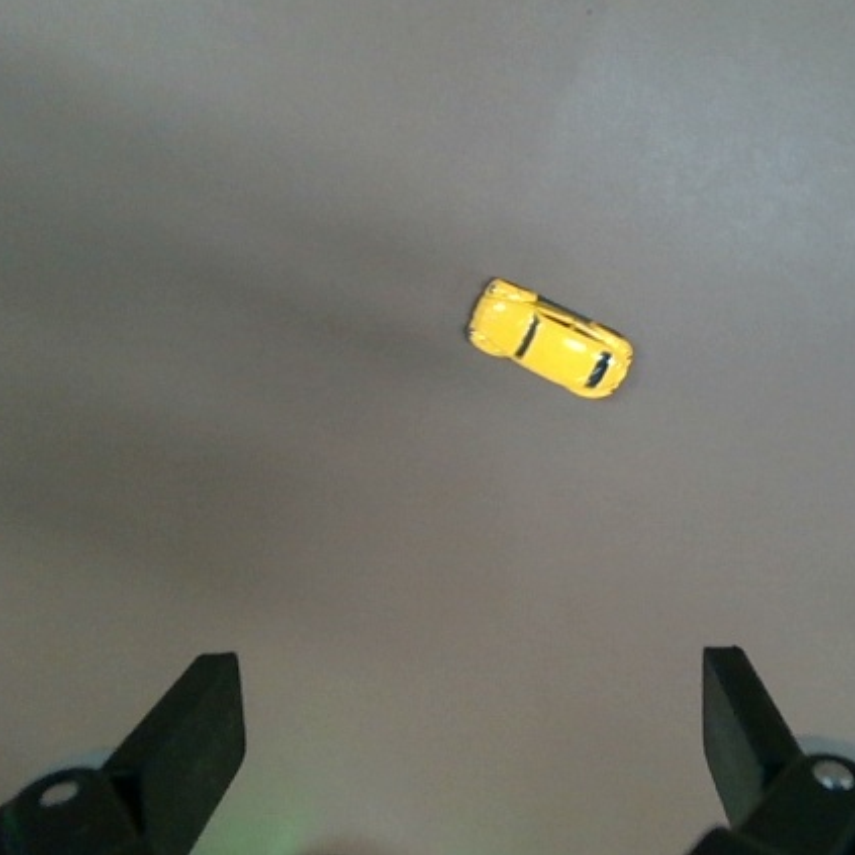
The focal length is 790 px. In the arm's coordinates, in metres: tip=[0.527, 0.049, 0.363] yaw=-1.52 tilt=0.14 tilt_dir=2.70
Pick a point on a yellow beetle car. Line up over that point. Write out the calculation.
Yellow beetle car: pixel (568, 350)
Going straight down, the gripper lands at: (537, 345)
Error right in the image ≈ 0.020 m
Error up in the image ≈ -0.003 m
Image right, in the arm's axes = (cos(yaw), sin(yaw)) = (cos(-1.52), sin(-1.52)) = (0.051, -0.999)
Image up, in the arm's axes = (-sin(yaw), cos(yaw)) = (0.999, 0.051)
Move = error right * image right + error up * image up = 0.020 * (0.051, -0.999) + (-0.003) * (0.999, 0.051) = (-0.002, -0.020) m
Goal = tip + move = (0.527, 0.049) + (-0.002, -0.020) = (0.525, 0.029) m
Distance to move = sqrt((-0.002)^2 + (-0.020)^2) = 0.02010 m
Lined up before moving (within 0.02 m)? 0.02010 >= 0.02, so no
